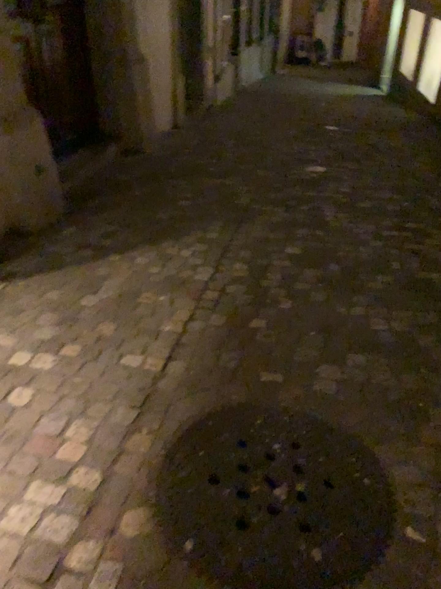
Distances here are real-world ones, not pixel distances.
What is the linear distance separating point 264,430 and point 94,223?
2101 mm

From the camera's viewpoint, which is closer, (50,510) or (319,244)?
(50,510)

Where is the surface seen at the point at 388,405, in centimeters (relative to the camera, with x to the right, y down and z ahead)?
(62, 43, 180)

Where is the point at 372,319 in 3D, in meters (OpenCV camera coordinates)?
(0.72, 0.15, 2.31)

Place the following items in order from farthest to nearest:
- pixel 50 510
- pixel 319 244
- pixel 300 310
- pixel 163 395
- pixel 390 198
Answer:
pixel 390 198 → pixel 319 244 → pixel 300 310 → pixel 163 395 → pixel 50 510

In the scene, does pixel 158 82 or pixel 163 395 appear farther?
pixel 158 82

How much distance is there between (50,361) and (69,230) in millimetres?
1393

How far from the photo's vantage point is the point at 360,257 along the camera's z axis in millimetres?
2947

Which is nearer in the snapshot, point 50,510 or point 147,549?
point 147,549

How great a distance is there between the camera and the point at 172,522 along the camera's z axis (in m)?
1.38

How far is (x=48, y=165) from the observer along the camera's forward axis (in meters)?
3.11

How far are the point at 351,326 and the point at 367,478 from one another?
0.86 m

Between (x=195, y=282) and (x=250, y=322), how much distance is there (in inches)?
18.5

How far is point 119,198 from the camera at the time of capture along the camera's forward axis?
376cm

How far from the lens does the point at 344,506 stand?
1.42m

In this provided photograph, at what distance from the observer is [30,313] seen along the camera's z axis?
2289 millimetres

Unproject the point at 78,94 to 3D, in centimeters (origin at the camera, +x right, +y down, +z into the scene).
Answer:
(-122, -167, 423)

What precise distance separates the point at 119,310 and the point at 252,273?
79 cm

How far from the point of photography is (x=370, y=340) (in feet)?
7.11

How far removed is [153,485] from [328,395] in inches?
29.1

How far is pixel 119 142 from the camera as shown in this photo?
15.5 feet

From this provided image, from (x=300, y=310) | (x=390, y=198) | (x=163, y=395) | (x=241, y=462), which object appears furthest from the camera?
(x=390, y=198)

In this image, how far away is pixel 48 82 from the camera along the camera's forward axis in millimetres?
3707
